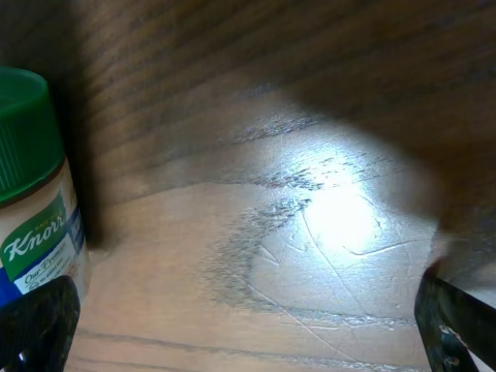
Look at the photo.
pointing at the round green-lidded jar at [1, 238]: required horizontal and vertical move
(in centimeters) Answer: 6.1 cm left / 2.4 cm up
Range to the round green-lidded jar at [1, 238] in centimeters? Answer: Approximately 8.4 cm
